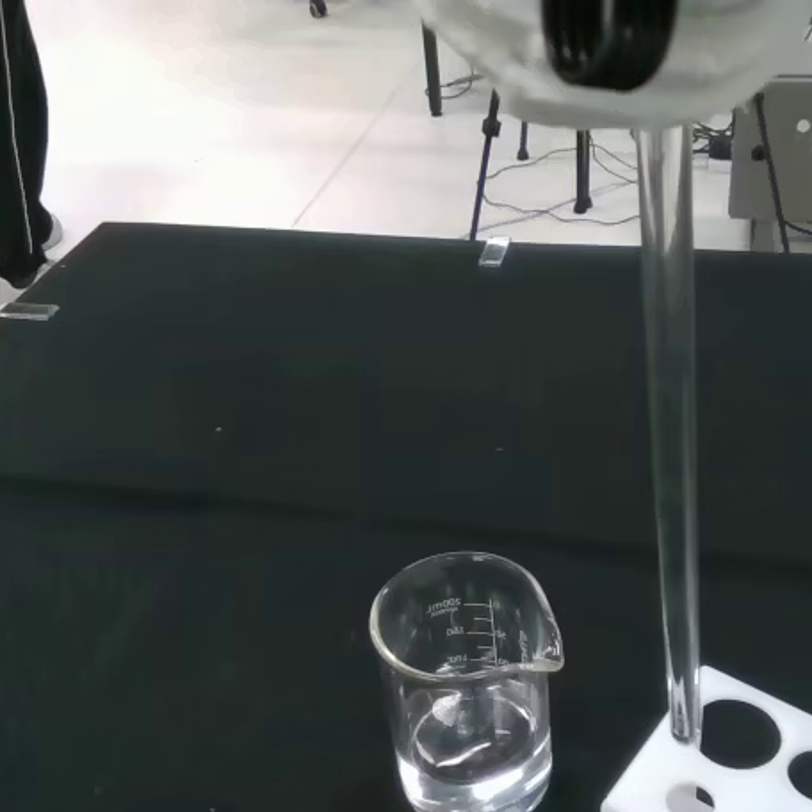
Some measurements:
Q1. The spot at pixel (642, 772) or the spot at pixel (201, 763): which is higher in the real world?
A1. the spot at pixel (642, 772)

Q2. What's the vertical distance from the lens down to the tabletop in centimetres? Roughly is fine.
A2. 40 centimetres

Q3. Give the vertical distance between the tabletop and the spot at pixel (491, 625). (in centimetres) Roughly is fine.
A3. 6 centimetres

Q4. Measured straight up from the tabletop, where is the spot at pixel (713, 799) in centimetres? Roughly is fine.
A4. 9 centimetres

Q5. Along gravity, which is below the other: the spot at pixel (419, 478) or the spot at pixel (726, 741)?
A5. the spot at pixel (419, 478)

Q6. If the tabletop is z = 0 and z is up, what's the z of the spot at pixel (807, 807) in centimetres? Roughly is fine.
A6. 9 centimetres

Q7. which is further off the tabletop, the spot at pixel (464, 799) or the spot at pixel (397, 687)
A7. the spot at pixel (397, 687)

